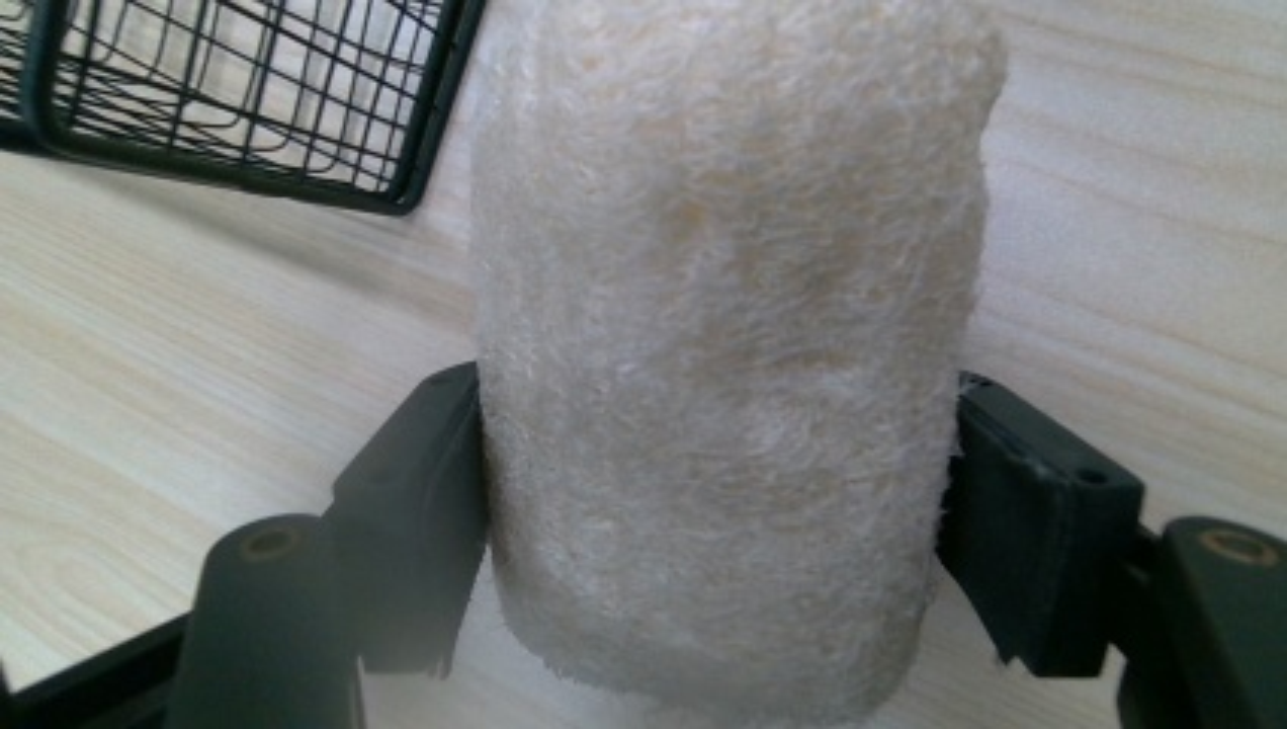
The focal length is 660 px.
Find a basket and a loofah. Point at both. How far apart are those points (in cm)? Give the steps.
Basket: pixel (271, 98), depth ~ 14.8 cm
Loofah: pixel (730, 201), depth ~ 5.9 cm
Difference in the image plane ~ 10.2 cm
Depth difference = 14.8 - 5.9 = 8.9 cm
Straight-line distance = sqrt(difference in the image plane**2 + depth difference**2) = sqrt(10.2**2 + 8.9**2) = 13.5 cm
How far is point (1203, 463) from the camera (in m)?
0.115
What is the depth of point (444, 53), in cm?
13.6
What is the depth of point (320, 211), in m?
0.149
